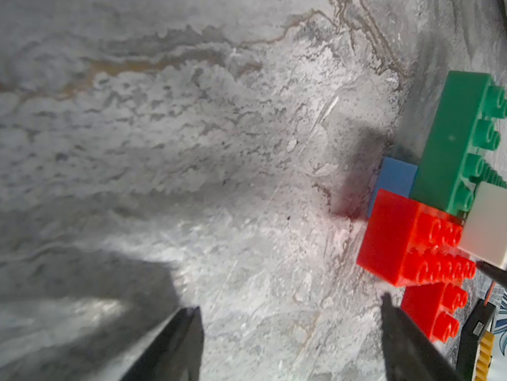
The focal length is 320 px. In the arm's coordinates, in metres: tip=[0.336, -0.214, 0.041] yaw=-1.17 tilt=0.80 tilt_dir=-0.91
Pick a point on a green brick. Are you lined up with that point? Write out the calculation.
Green brick: pixel (454, 167)
Going straight down, the gripper lands at: (234, 279)
Offset right in the image ≈ 0.096 m
Offset up in the image ≈ 0.024 m
Image right, in the arm's axes = (cos(yaw), sin(yaw)) = (cos(-1.17), sin(-1.17)) = (0.390, -0.921)
Image up, in the arm's axes = (-sin(yaw), cos(yaw)) = (0.921, 0.390)
Move = offset right * image right + offset up * image up = 0.096 * (0.390, -0.921) + 0.024 * (0.921, 0.390) = (0.060, -0.079) m
Target = tip + move = (0.336, -0.214) + (0.060, -0.079) = (0.396, -0.293) m
Distance to move = sqrt(0.060^2 + (-0.079)^2) = 0.099 m
Lined up (within 0.02 m)? 0.099 >= 0.02, so no
